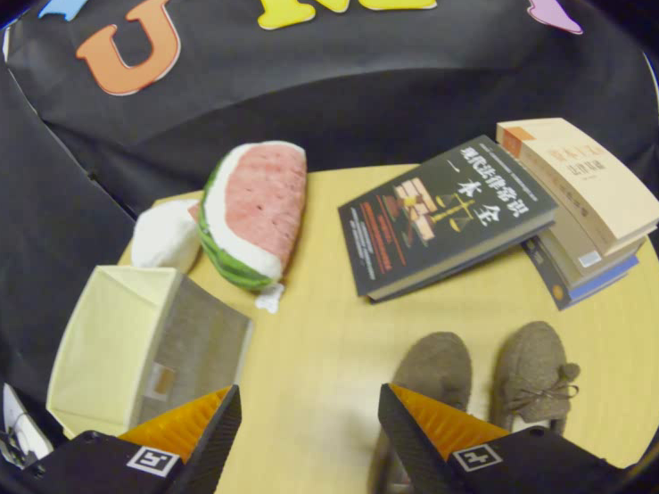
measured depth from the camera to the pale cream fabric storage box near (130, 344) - 36.2 cm
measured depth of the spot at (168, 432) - 7.3 cm
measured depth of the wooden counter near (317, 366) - 33.1 cm
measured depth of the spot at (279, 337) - 37.3 cm
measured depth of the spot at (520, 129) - 34.9 cm
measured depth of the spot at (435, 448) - 7.0 cm
